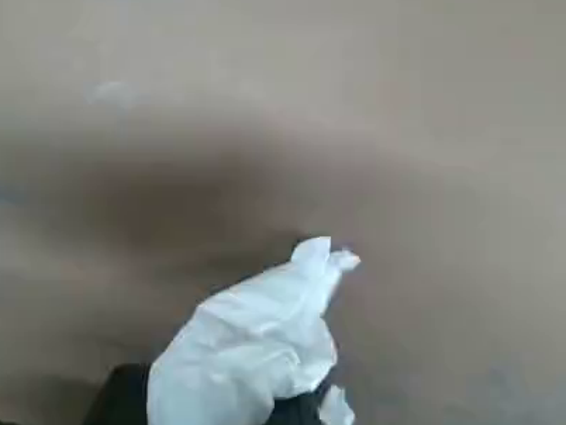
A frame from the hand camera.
> Camera distance of point (x=558, y=49) (m)?
0.174 m
> How much extra depth does point (x=451, y=380) have over point (x=107, y=125) (m)?
0.030 m
> Between point (x=107, y=125) and point (x=183, y=404), what's the distance (m)?
0.084 m
> Which object has the greater depth, point (x=314, y=237) or point (x=183, y=404)?
Point (x=314, y=237)
